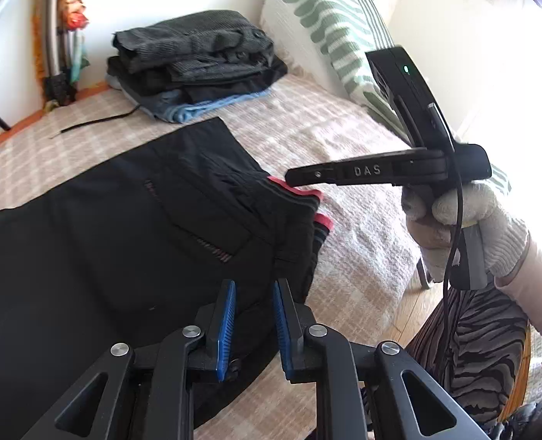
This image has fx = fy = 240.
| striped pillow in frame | yes |
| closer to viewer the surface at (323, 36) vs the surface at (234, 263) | the surface at (234, 263) |
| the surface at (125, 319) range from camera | 13 cm |
